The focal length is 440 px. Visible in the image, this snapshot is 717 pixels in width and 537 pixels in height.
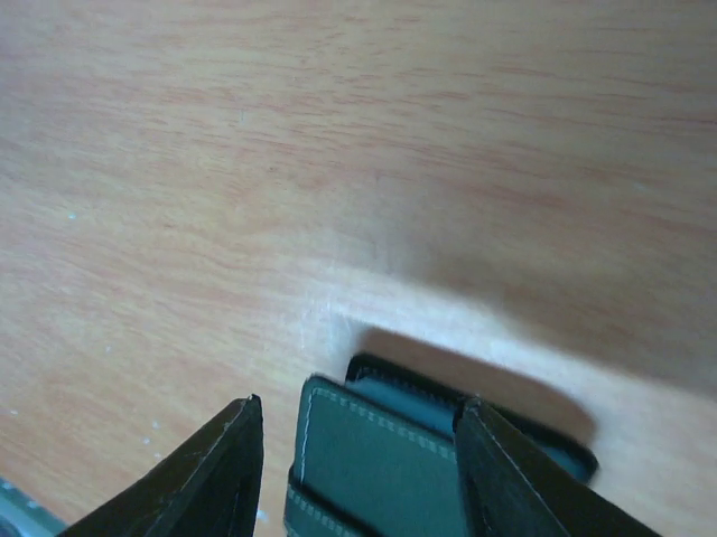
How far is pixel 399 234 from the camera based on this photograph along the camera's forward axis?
121 millimetres

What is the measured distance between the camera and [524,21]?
9.5 cm

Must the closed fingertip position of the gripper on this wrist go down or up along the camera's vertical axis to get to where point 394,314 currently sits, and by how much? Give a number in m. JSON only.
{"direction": "up", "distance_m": 0.019}

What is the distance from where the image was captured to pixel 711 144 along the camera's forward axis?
0.09 m

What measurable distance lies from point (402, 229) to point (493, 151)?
0.03 metres

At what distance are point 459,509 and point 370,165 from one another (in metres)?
0.09

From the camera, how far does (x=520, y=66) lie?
0.321ft

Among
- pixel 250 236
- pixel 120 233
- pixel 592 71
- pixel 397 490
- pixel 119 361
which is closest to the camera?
pixel 592 71

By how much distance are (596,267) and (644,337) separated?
1.9cm

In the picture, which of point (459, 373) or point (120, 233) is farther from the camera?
point (120, 233)

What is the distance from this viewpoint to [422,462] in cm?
11.1

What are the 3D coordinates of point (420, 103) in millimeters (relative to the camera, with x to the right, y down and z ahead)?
(16, -40, 110)

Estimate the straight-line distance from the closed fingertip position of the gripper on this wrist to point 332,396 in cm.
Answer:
2.6

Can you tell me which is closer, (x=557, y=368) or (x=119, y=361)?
(x=557, y=368)

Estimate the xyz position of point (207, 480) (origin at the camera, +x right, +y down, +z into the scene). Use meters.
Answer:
(-0.022, 0.032, 0.064)

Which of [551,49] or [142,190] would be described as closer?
[551,49]

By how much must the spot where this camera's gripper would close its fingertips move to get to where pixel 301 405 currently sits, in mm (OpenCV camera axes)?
(-16, 7, 31)

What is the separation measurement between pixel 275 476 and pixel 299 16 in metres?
0.16

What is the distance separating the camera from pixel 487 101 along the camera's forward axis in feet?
0.34

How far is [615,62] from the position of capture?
0.296 feet

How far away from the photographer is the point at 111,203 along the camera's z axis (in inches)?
6.74

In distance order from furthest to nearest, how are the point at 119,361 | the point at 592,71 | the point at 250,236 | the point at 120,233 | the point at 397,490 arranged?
the point at 119,361 > the point at 120,233 > the point at 250,236 > the point at 397,490 > the point at 592,71

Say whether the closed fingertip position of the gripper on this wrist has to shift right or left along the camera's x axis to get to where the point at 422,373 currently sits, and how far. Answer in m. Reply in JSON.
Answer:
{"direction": "right", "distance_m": 0.019}

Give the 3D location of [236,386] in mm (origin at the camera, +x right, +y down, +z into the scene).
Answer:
(-45, 46, 166)

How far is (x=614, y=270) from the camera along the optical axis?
100 mm

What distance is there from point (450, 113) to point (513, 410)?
80 mm

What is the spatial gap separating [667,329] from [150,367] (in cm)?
18.3
